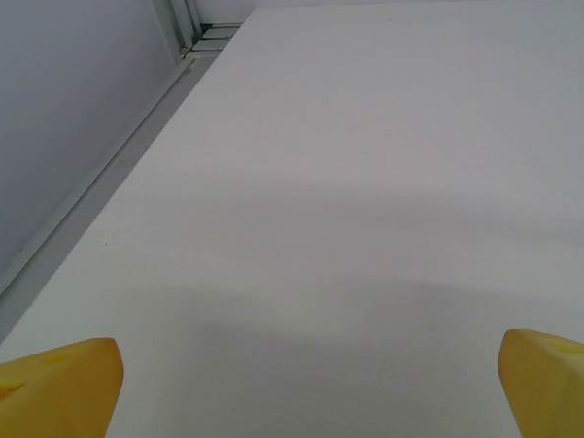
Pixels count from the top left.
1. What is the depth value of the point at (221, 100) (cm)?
32
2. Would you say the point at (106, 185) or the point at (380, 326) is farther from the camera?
point at (106, 185)
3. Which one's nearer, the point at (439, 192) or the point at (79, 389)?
point at (79, 389)
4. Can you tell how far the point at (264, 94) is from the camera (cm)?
32
